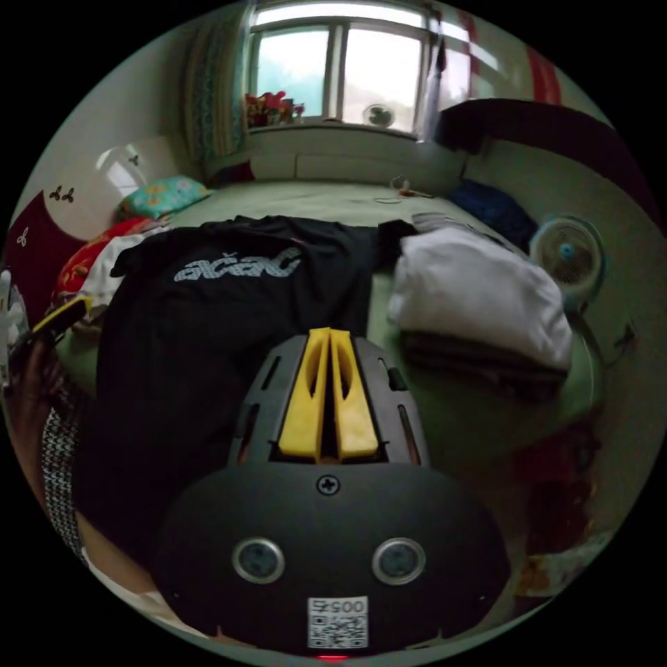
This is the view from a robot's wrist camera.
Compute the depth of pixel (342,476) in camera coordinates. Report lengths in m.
approx. 0.047 meters
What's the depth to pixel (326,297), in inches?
approx. 12.2 inches
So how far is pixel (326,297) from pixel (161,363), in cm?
approx. 28.9 centimeters
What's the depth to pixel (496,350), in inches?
approx. 7.5 inches
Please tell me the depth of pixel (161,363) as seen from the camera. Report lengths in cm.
approx. 23.2 centimeters
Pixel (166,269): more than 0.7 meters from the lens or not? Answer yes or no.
no
